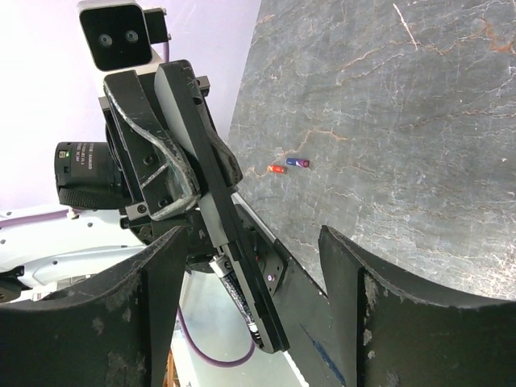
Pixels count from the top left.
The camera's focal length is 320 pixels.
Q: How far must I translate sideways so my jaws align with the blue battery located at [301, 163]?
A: Right 6.9 cm.
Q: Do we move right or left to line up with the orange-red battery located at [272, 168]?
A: Right.
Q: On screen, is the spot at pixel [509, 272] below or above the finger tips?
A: Below.
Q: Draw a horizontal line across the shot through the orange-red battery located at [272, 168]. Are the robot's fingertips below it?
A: Yes.
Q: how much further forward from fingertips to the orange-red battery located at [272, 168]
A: 27.7 cm.
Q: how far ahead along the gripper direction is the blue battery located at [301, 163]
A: 23.5 cm.
